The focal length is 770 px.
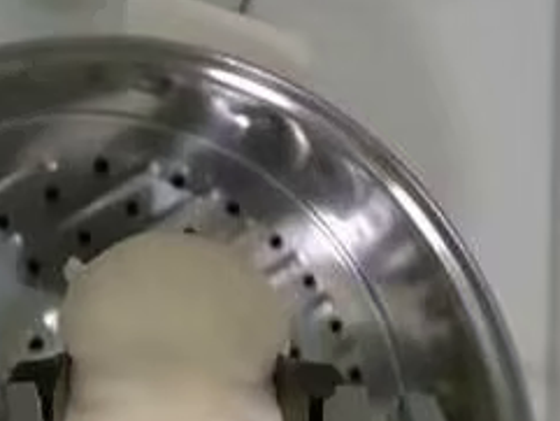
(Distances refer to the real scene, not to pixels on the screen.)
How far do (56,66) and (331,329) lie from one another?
0.167 meters

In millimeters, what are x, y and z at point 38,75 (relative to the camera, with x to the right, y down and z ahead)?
(-89, -49, 271)

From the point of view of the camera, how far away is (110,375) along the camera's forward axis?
0.222 metres

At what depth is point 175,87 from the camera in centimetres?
30.1

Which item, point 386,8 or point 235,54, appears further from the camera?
point 386,8

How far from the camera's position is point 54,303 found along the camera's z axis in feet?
0.994

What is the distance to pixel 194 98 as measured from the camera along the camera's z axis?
0.308 m

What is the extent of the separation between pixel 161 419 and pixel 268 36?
0.548ft

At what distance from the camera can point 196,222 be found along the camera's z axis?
0.338 metres

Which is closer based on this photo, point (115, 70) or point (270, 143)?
point (115, 70)

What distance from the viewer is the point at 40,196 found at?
31.2 centimetres

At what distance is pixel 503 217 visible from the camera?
585 mm

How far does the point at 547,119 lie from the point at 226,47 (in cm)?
38.0

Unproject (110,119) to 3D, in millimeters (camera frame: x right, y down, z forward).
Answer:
(-74, -39, 325)

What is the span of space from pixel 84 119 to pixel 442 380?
0.585 ft

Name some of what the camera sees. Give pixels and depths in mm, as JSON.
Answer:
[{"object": "cream-white baozi", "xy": [170, 340], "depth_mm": 228}]

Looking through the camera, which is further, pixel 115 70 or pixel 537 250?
pixel 537 250

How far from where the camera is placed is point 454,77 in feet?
1.952
